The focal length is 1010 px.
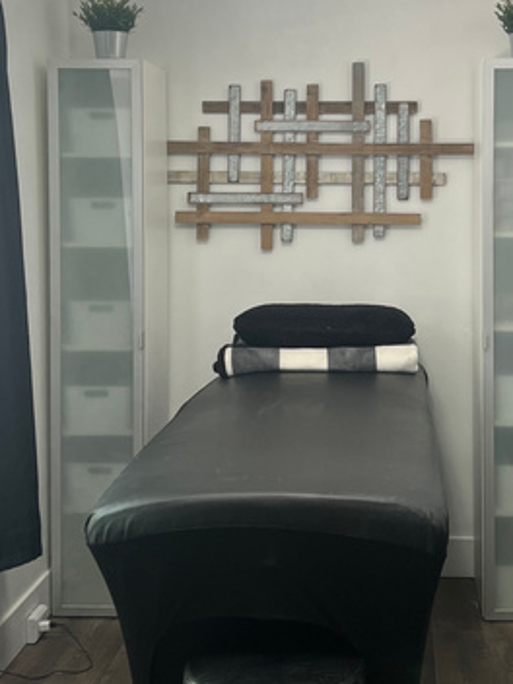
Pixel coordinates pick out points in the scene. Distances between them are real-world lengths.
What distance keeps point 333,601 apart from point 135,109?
214 centimetres

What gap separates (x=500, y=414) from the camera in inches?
142

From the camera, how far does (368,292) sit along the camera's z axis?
3974 mm

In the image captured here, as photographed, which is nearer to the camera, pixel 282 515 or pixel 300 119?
pixel 282 515

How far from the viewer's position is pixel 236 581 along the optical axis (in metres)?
2.09

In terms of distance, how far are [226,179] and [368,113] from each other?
24.3 inches

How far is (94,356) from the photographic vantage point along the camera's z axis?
375cm

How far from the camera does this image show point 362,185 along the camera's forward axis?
12.8ft

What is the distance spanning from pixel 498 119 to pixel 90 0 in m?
1.56

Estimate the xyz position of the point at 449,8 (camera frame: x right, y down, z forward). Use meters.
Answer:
(0.75, -1.30, 3.79)

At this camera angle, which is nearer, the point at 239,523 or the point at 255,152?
the point at 239,523

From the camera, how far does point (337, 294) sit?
13.1 feet

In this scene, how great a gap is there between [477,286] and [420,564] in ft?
6.16

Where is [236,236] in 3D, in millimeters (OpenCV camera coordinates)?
(-79, -421, 4019)

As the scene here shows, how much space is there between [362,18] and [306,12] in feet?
0.74

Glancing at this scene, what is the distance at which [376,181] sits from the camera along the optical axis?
153 inches

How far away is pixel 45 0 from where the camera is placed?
370 centimetres

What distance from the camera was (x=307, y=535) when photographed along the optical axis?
204 cm

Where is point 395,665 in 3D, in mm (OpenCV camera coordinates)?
(286, 650, 2121)

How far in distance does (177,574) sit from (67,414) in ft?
5.81

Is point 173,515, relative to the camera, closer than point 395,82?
Yes
